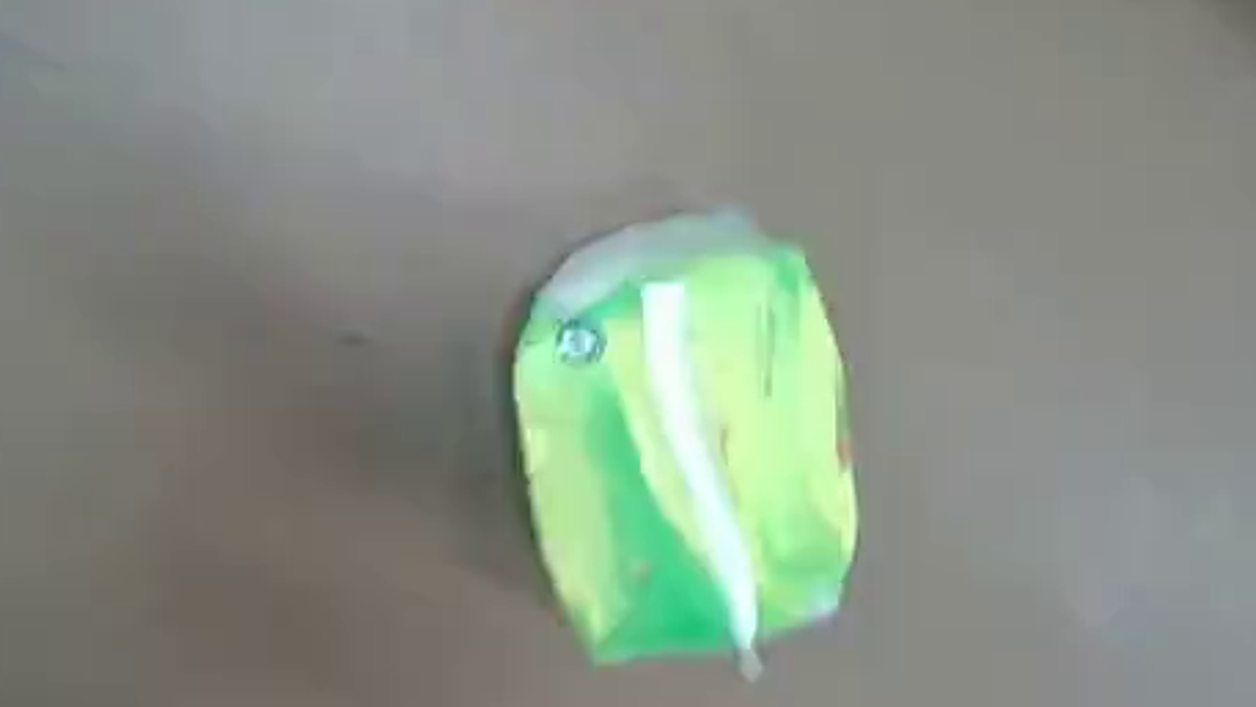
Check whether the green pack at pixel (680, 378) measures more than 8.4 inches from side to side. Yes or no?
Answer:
no
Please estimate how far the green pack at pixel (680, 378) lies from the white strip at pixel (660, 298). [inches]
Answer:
1.1
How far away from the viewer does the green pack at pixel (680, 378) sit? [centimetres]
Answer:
34.3
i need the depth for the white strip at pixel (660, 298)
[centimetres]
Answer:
33.5
